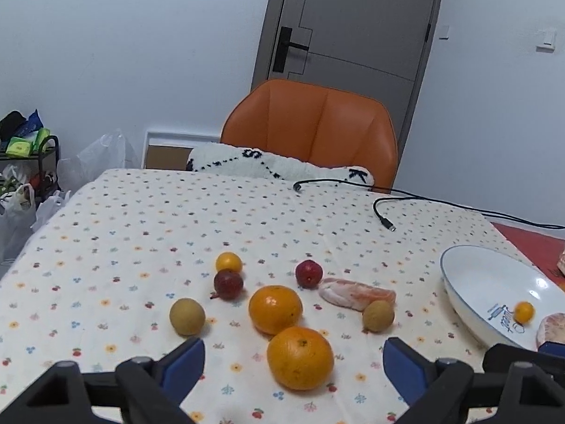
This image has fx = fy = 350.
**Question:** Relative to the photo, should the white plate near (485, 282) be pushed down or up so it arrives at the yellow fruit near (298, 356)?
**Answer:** down

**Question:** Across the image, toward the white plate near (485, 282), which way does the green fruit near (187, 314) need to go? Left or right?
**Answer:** right

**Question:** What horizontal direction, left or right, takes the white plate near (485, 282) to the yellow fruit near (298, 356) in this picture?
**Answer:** left

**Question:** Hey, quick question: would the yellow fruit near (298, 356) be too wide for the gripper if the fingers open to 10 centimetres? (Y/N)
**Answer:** N

